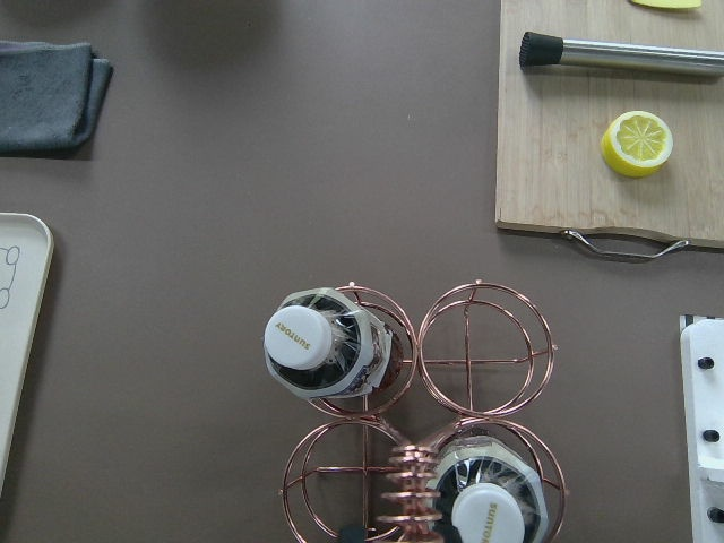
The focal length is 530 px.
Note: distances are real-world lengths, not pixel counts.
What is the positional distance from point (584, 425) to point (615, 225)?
0.182 m

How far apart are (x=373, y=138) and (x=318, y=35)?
0.448ft

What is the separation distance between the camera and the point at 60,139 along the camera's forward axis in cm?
50.4

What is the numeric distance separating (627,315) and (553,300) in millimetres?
66

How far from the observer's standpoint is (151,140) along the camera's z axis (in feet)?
1.724

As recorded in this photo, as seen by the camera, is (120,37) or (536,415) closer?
(536,415)

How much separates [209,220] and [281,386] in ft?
0.566

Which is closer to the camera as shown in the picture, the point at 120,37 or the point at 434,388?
the point at 434,388

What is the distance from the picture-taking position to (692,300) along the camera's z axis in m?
0.478

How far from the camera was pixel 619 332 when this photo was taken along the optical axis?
0.470 m

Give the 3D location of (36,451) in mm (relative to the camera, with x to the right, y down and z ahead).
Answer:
(-276, 150, 444)

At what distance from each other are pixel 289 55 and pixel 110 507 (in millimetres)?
457

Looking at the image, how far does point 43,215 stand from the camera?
50.3 cm

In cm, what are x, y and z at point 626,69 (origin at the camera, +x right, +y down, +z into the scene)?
(26.6, -20.7, 53.0)

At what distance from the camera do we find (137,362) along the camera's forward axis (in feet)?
1.524

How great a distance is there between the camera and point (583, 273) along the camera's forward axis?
486mm

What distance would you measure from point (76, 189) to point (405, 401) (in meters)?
0.373

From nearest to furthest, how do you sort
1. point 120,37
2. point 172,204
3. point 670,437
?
point 670,437 → point 172,204 → point 120,37

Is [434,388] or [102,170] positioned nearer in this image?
[434,388]

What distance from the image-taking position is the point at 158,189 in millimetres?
511

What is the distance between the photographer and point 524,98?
20.62 inches

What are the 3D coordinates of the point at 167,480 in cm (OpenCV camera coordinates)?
(-16.2, 17.1, 43.7)

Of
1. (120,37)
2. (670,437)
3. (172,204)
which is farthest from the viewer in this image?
(120,37)
